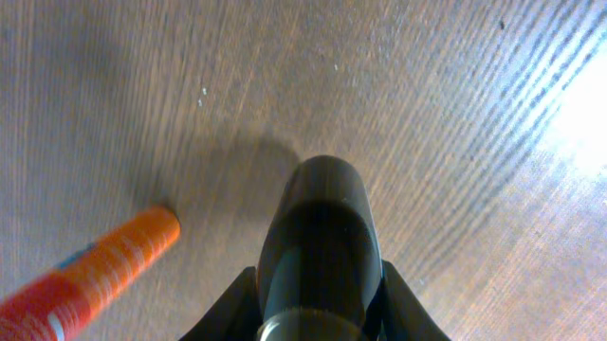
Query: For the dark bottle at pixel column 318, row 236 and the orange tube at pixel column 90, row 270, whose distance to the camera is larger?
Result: orange tube
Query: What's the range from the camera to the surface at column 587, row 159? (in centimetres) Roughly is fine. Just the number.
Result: 15
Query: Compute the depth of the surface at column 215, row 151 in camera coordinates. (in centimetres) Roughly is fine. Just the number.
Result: 18
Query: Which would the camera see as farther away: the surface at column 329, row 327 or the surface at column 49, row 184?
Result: surface at column 49, row 184
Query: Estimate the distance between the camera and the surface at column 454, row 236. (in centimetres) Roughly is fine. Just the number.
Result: 17
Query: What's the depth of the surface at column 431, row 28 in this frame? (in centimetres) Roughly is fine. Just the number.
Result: 14
